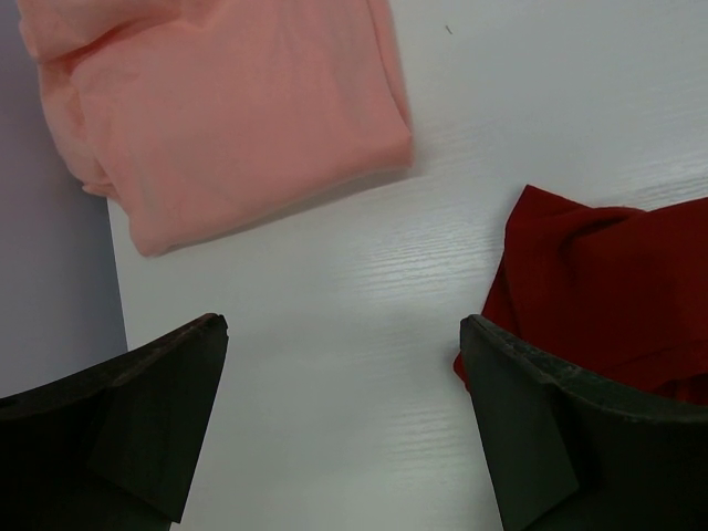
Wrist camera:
The surface at (x=552, y=65) — depth (meters)?
Answer:
0.247m.
please estimate depth for the surface at (x=243, y=431)
I need it in meters.
Answer:
0.304m.
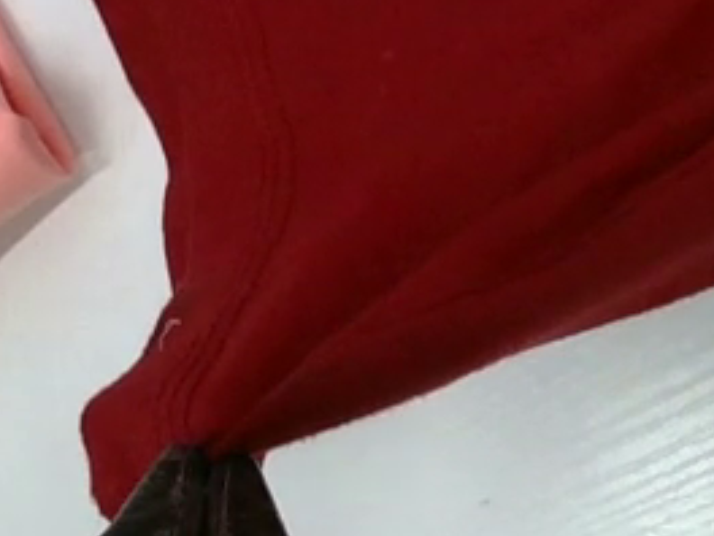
The surface at (x=136, y=504) — depth (meters)?
Answer:
0.113m.
please estimate depth for the surface at (x=415, y=166)
I need it in meters.
Answer:
0.215m.
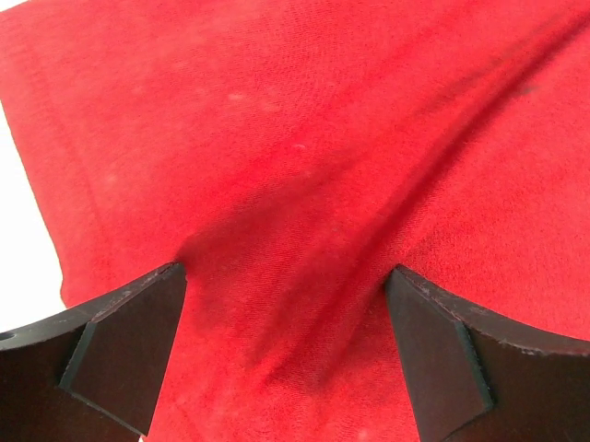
The surface at (x=382, y=293) — depth (meters)?
Answer:
0.145m.
please estimate depth for the surface at (x=346, y=197)
I need it in meters.
Answer:
0.138m.
